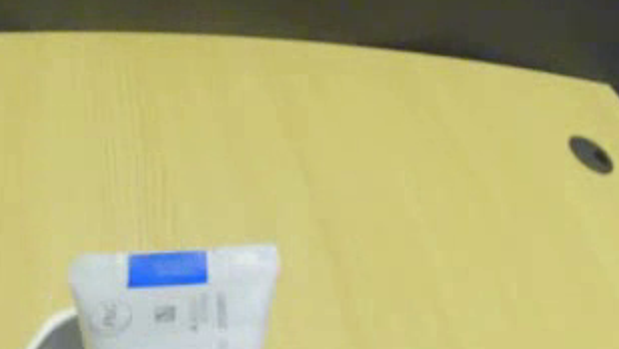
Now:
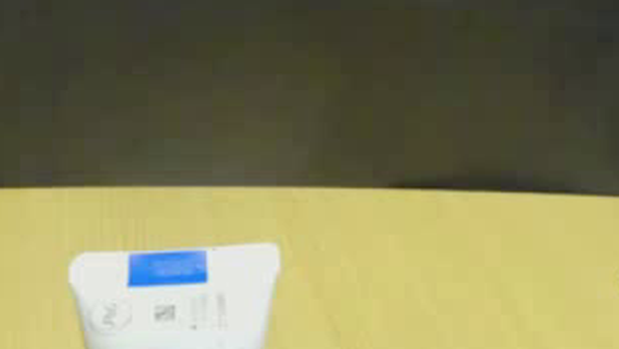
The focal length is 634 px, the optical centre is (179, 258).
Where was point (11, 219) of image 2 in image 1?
[38, 62]
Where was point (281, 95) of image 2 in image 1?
out of view
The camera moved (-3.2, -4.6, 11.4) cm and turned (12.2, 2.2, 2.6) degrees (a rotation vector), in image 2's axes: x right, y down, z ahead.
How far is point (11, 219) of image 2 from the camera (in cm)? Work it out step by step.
Match in image 1: (38, 62)
Lens distortion: too large to triangulate
Estimated depth ≈ 46.8 cm
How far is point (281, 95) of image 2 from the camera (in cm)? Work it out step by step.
Match in image 1: out of view, so can't triangulate
Estimated depth ≈ 50.2 cm
